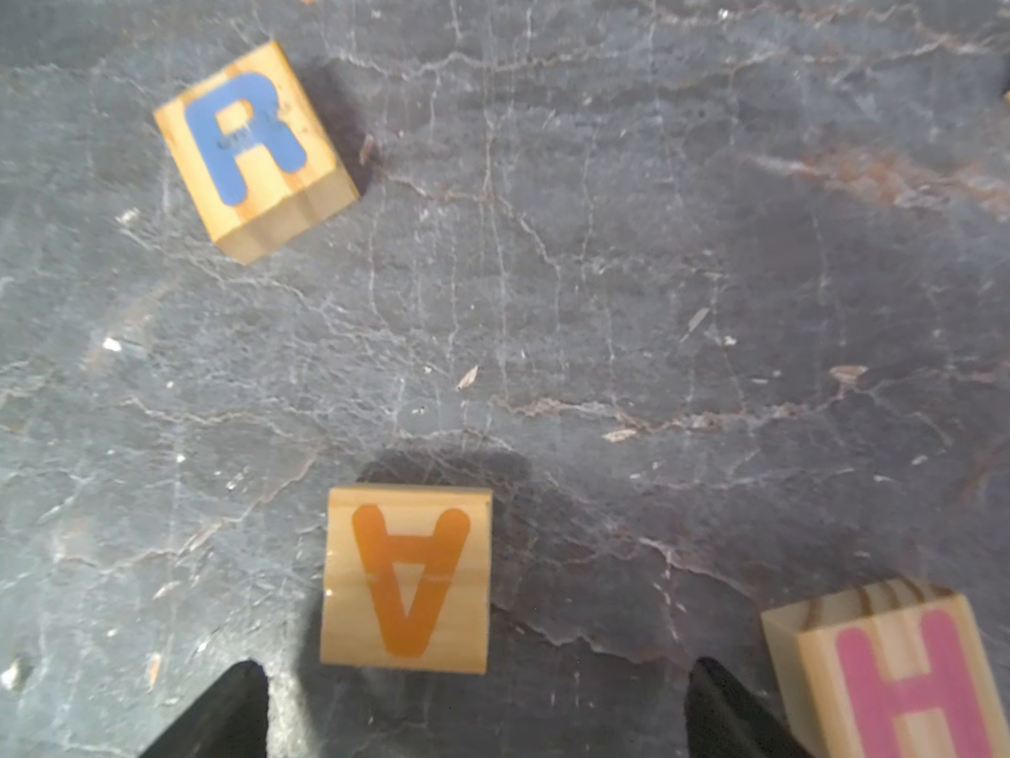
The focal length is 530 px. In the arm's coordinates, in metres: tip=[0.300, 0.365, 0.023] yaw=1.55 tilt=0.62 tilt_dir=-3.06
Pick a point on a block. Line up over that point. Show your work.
Block: at (405, 579)
Going straight down, the gripper lands at: (485, 679)
Offset right in the image: about -0.014 m
Offset up in the image: about 0.021 m
Image right, in the arm's axes = (cos(yaw), sin(yaw)) = (cos(1.55), sin(1.55)) = (0.021, 1.000)
Image up, in the arm's axes = (-sin(yaw), cos(yaw)) = (-1.000, 0.021)
Move = offset right * image right + offset up * image up = -0.014 * (0.021, 1.000) + 0.021 * (-1.000, 0.021) = (-0.021, -0.014) m
Target = tip + move = (0.300, 0.365) + (-0.021, -0.014) = (0.279, 0.351) m
Distance to move = sqrt((-0.021)^2 + (-0.014)^2) = 0.025 m
Lined up already (within 0.02 m)? 0.025 >= 0.02, so no
